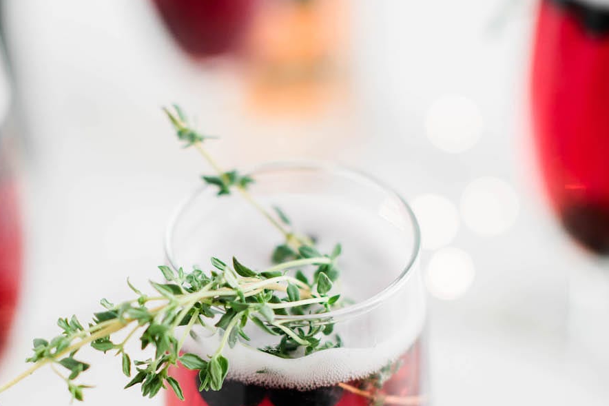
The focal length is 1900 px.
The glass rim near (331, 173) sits 49 centimeters from the camera.
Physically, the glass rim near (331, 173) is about 6 centimeters in length.
